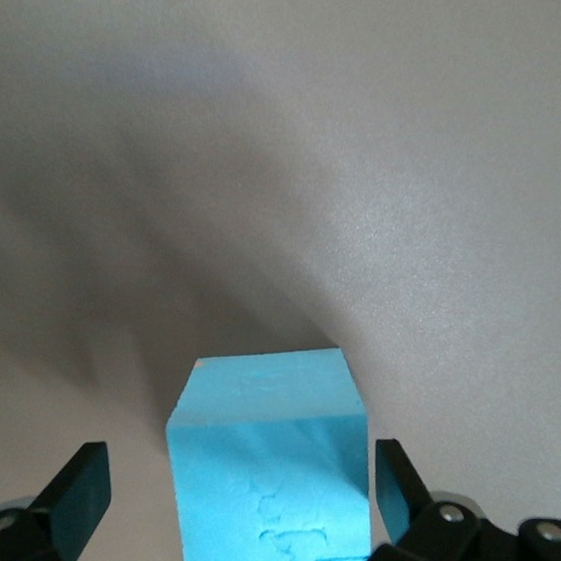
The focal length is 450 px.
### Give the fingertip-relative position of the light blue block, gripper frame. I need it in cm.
0.8 cm to the right, 1.9 cm up, 2.7 cm back.

